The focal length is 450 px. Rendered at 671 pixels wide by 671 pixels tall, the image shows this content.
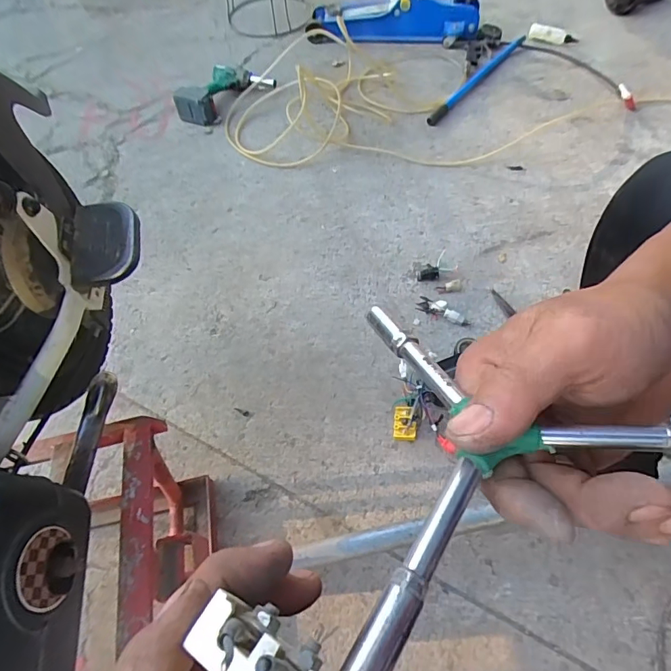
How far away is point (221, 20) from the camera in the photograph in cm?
151.2

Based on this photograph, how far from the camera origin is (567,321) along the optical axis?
0.549 ft

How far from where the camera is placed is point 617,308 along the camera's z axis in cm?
17.3

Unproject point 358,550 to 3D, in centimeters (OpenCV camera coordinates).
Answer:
(3.2, 29.4, 60.8)

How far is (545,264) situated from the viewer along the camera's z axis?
90.2cm

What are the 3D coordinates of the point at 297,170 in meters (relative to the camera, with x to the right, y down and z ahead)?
(-0.093, -0.410, 1.105)

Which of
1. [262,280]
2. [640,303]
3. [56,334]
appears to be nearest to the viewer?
[640,303]

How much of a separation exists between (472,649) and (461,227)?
2.479 ft

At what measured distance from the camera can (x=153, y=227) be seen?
3.416 ft

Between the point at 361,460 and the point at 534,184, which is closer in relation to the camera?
the point at 361,460

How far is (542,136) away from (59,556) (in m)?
1.24

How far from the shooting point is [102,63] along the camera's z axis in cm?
142.3

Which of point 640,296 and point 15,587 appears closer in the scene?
point 640,296

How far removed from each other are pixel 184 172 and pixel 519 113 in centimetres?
89.4

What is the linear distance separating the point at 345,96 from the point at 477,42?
1.425ft

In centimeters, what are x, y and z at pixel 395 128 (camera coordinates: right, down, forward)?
(15.6, -53.8, 116.1)

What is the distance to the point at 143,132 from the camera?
48.41 inches

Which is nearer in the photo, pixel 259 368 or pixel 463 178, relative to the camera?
pixel 259 368

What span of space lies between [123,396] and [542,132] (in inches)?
44.12

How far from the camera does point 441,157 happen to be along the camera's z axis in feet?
3.56

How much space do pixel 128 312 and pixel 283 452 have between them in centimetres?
44.5

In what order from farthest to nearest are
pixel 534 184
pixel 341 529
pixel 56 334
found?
pixel 534 184 → pixel 341 529 → pixel 56 334

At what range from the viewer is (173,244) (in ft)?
3.31
